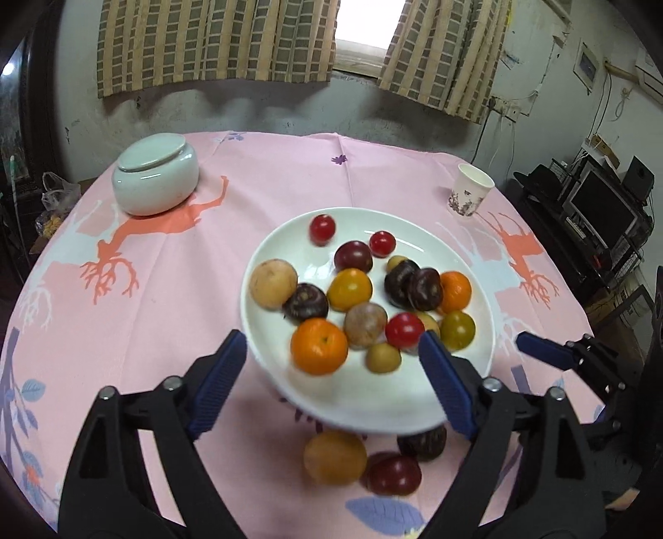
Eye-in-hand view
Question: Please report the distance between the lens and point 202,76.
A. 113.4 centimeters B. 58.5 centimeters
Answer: B

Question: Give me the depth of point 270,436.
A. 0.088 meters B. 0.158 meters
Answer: B

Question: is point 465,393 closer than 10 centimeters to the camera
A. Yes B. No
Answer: A

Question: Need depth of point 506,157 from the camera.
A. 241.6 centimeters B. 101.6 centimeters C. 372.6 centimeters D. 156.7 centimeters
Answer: B

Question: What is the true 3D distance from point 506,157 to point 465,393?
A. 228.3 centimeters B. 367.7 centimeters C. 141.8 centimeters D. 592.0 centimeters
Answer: C

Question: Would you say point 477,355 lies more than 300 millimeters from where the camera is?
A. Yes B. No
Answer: B

